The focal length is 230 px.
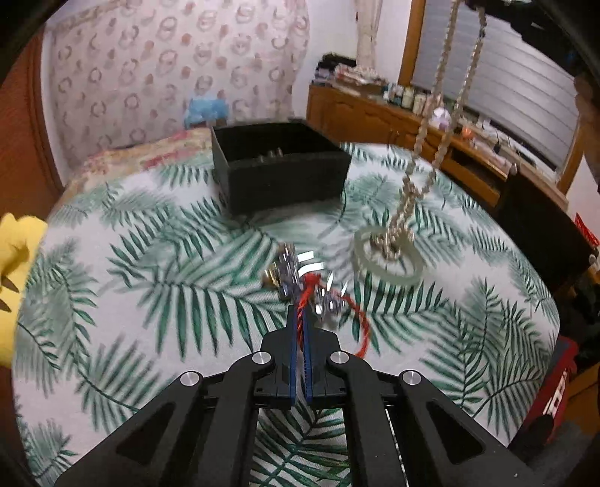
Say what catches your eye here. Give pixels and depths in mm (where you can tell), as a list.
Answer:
- pale green bangle (394, 279)
- red cord bracelet (358, 313)
- black open box (281, 175): 202 mm
- leaf-print cloth (169, 285): 158 mm
- pearl necklace (443, 148)

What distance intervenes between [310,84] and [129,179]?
7.256 ft

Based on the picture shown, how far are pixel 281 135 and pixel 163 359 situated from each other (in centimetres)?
29.8

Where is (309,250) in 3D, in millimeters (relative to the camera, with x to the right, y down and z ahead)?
(8, -4, 199)

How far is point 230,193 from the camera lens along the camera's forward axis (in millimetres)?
194

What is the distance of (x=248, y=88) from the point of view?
1.593m

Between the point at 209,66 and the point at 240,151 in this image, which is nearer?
the point at 240,151

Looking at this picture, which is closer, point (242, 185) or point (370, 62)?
point (242, 185)

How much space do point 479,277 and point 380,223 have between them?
0.447 feet

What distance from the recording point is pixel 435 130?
985mm

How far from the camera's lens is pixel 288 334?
0.095 m

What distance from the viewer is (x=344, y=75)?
1.378 meters

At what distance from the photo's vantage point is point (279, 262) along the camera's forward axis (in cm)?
17.6

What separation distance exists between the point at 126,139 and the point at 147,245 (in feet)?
6.656

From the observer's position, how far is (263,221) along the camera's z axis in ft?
0.716

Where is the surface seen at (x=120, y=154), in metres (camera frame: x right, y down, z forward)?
(-0.999, -0.559, 0.901)

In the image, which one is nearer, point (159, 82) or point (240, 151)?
point (240, 151)

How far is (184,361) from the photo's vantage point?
12.3 centimetres
